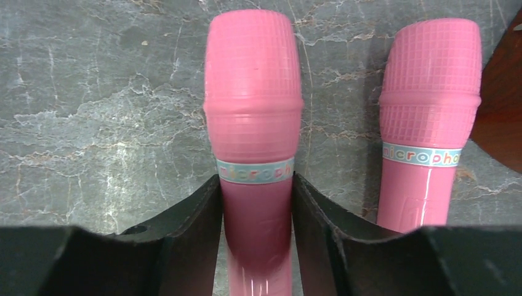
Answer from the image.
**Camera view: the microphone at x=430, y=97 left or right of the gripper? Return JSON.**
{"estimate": "right"}

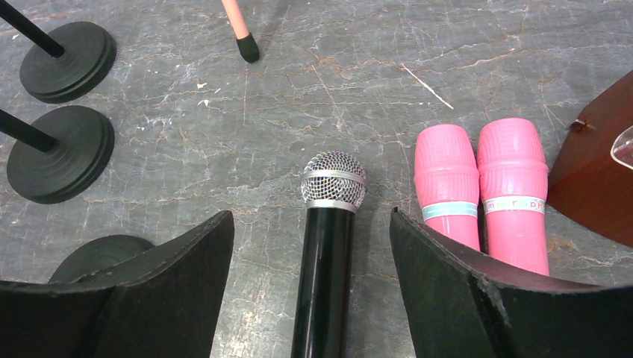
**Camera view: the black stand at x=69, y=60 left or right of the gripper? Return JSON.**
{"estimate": "left"}

